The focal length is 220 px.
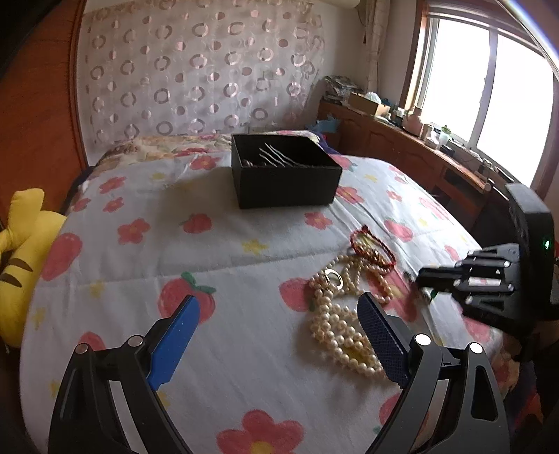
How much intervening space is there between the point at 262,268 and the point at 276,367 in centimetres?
9.1

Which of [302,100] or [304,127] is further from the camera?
[304,127]

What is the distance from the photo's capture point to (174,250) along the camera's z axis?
0.643 ft

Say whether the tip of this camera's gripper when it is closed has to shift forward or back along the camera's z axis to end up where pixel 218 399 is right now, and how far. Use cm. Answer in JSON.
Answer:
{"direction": "back", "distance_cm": 2.3}

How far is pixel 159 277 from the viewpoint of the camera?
0.17 m

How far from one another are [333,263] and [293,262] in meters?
0.04

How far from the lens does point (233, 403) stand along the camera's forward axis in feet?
0.35

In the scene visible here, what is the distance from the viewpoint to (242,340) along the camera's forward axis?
0.14 meters

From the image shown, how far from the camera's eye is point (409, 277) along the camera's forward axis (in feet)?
0.69

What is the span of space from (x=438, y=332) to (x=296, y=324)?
0.15m

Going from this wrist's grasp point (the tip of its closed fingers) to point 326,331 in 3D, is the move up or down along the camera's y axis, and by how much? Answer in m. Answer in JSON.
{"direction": "down", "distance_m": 0.035}

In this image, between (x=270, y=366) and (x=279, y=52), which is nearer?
(x=270, y=366)

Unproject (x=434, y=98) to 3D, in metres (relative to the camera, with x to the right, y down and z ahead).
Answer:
(1.426, -1.277, 1.256)

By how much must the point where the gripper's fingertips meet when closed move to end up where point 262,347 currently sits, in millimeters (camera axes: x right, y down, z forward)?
(-12, 45, 11)

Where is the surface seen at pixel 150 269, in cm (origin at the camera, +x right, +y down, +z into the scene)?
(-12.1, 3.0, 17.4)

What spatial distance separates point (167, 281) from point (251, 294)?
7.6 centimetres

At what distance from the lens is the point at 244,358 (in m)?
0.13

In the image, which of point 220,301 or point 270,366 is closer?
point 270,366

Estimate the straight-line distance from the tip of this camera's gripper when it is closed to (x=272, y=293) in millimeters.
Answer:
49

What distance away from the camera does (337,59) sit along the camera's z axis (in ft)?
5.41

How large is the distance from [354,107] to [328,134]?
0.37m

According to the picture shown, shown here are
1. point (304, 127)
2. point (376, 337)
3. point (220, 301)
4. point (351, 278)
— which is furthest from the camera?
point (304, 127)

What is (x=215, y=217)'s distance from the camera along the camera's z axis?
0.24 meters

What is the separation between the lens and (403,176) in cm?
44.7

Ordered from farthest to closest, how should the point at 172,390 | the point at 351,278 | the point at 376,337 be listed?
the point at 351,278
the point at 172,390
the point at 376,337

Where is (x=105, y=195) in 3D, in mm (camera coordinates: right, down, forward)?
(-272, -66, 250)

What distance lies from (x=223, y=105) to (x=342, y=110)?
1.13 meters
